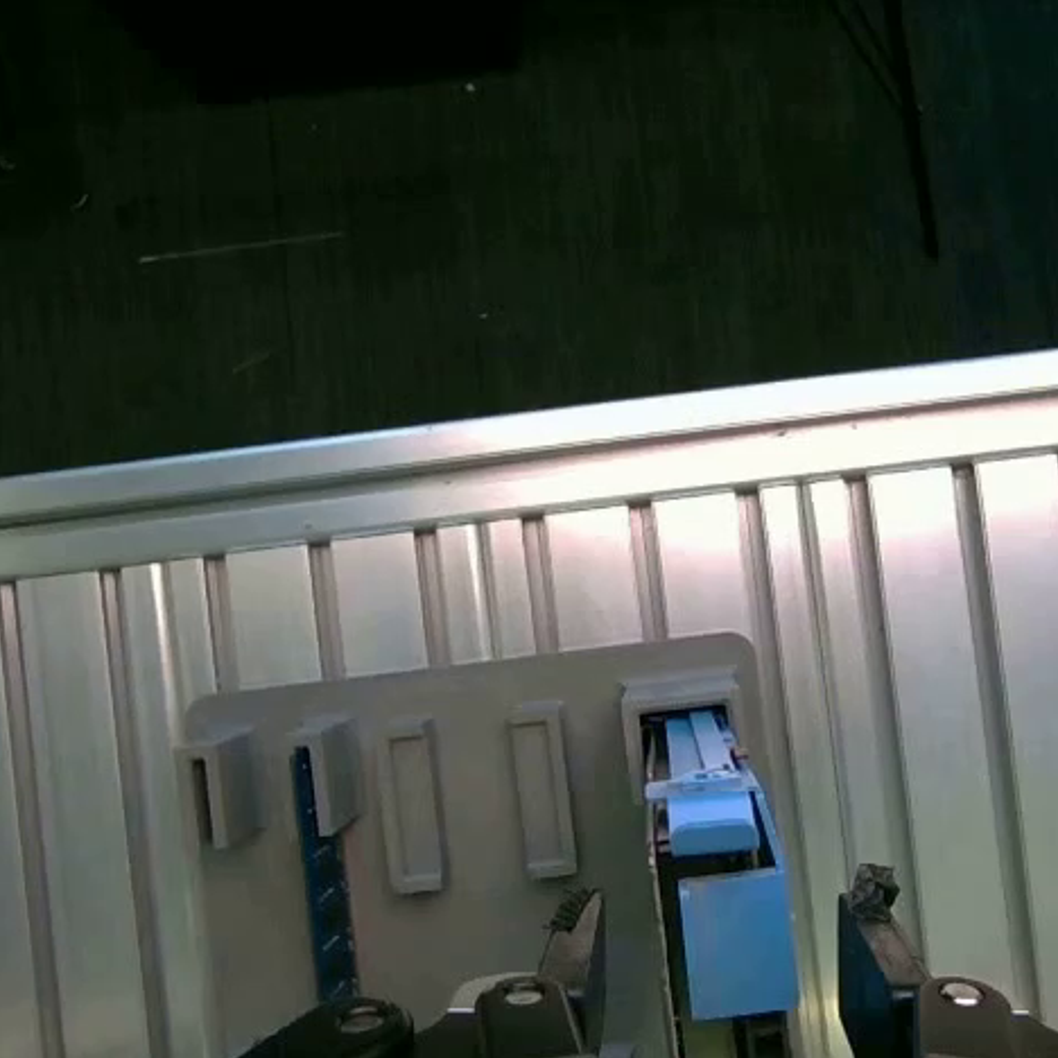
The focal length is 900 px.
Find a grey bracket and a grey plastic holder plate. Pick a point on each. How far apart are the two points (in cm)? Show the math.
Grey bracket: at (408, 776), depth ≈ 31.0 cm
Grey plastic holder plate: at (482, 787), depth ≈ 31.6 cm
Gap across the image ≈ 2.5 cm
Depth gap = 31.6 - 31.0 = 0.6 cm
Straight-line distance = √(gap across the image² + depth gap²) = √(2.5² + 0.6²) = 2.6 cm
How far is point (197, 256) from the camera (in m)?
1.157
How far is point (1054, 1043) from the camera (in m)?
0.109
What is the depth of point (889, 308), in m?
1.153
